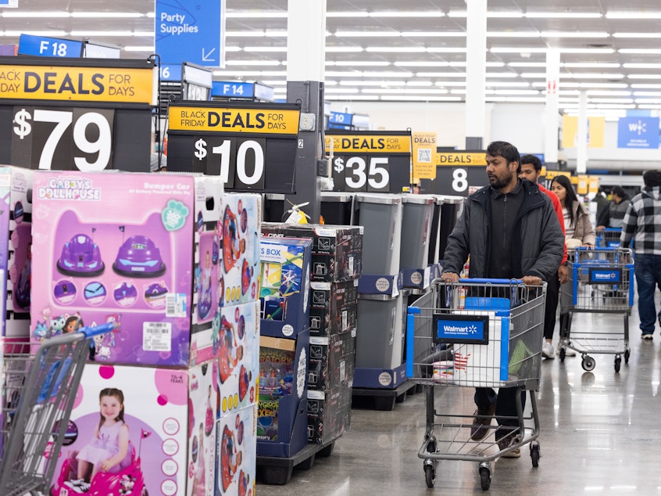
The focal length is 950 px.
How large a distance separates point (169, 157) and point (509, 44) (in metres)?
15.7

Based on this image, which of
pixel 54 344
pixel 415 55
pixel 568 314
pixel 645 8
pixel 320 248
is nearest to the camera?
pixel 54 344

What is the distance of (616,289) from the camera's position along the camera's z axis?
29.3ft

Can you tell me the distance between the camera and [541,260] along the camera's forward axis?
5.23m

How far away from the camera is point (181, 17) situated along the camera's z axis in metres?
11.4

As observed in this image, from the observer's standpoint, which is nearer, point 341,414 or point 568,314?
point 341,414

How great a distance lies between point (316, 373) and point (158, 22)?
7444 mm

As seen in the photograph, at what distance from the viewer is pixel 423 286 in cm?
721

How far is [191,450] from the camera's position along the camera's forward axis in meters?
3.09

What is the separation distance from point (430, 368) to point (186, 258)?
2.16 m

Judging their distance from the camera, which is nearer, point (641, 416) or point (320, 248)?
point (320, 248)

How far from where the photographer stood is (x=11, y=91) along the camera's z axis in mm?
4316

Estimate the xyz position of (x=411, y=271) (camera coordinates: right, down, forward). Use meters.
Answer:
(0.61, 0.17, 7.15)

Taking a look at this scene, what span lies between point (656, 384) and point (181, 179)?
6.11 meters

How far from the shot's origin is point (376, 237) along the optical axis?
261 inches

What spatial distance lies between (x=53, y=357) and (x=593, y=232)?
25.2 ft

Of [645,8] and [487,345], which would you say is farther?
[645,8]

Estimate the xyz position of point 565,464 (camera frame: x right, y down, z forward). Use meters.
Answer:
(1.33, 1.22, 5.37)

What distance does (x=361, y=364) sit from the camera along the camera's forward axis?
681cm

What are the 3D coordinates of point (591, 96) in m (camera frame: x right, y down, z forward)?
(8.21, -4.75, 29.81)

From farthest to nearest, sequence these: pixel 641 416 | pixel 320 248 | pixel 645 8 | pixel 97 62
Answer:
1. pixel 645 8
2. pixel 641 416
3. pixel 320 248
4. pixel 97 62

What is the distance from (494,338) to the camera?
15.2 ft

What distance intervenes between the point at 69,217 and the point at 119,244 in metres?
0.20
